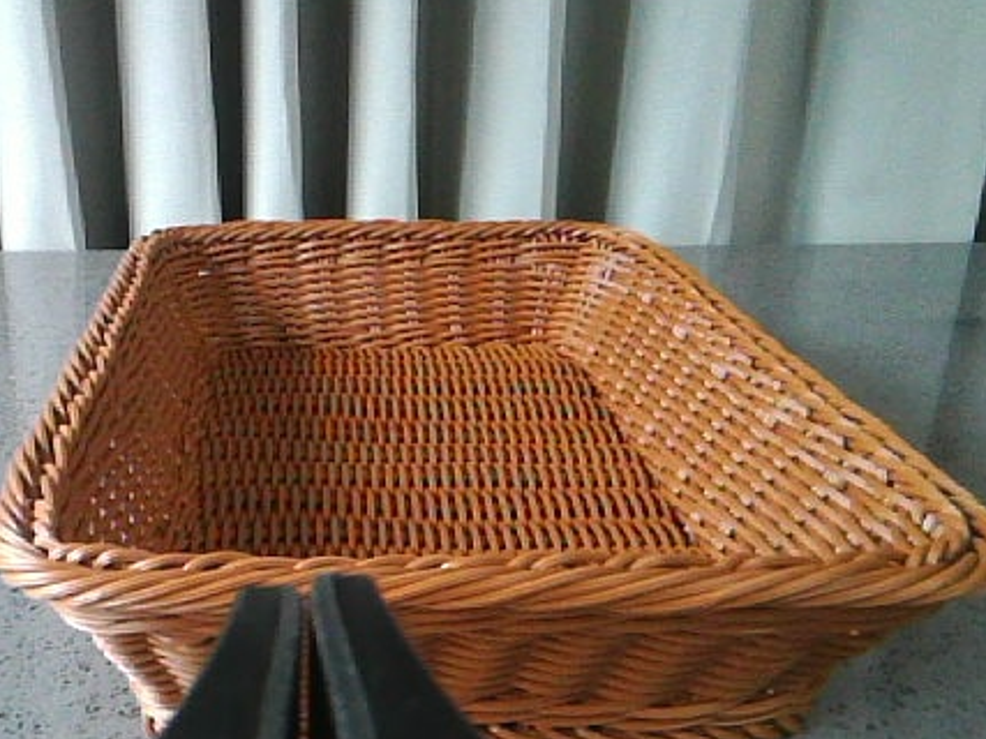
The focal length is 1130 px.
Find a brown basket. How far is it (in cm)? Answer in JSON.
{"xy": [620, 513], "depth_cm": 39.9}
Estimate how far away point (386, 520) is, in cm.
38.7
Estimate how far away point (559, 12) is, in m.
0.728
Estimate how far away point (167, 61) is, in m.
0.736
